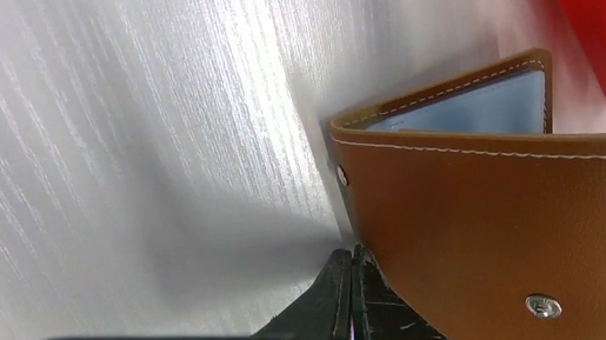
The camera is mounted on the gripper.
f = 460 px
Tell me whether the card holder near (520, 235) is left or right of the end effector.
Right.
